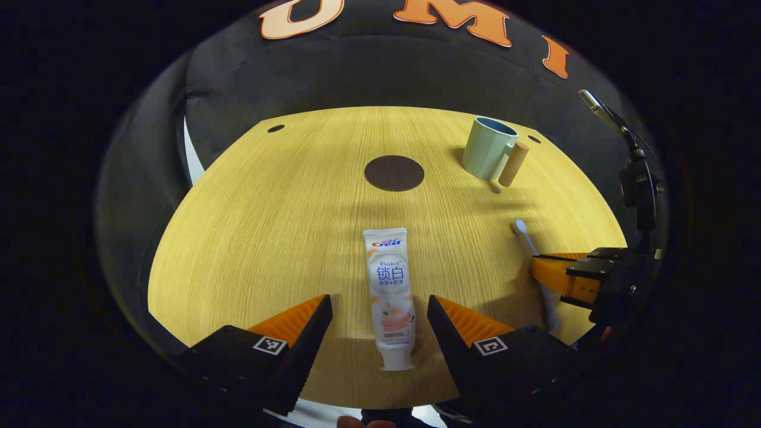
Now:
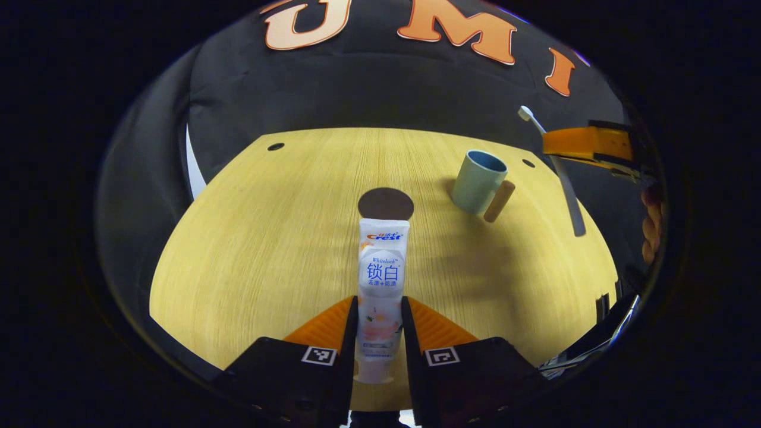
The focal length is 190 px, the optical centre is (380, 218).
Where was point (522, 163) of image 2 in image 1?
[528, 138]
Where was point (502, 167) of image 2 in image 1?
[512, 132]
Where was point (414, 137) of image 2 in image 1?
[417, 113]
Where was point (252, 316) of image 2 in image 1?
[249, 298]
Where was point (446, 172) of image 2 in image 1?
[453, 142]
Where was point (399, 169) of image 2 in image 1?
[405, 139]
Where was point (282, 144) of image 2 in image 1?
[282, 125]
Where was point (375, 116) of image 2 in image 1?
[376, 94]
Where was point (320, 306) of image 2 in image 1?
[326, 281]
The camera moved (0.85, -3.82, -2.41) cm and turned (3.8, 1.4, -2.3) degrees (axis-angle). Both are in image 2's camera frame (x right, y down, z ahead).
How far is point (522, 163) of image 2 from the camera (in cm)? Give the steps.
In image 1: (528, 138)
Lens distortion: too large to triangulate
Depth by eye: about 50.5 cm
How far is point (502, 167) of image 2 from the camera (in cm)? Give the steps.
In image 1: (512, 132)
Lens distortion: too large to triangulate
Depth by eye: about 28.0 cm
